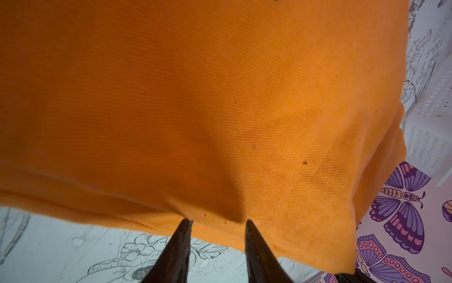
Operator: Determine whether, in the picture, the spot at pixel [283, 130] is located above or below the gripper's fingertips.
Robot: In the picture, the spot at pixel [283, 130] is above the gripper's fingertips.
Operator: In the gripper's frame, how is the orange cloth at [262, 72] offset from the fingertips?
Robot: Measured from the fingertips in the gripper's frame, the orange cloth at [262, 72] lies 2.0 cm right, 8.1 cm up and 1.4 cm forward.
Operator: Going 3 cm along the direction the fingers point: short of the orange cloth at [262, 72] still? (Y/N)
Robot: N
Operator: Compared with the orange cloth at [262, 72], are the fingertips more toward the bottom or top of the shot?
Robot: The fingertips are nearer the bottom of the shot than the orange cloth at [262, 72].
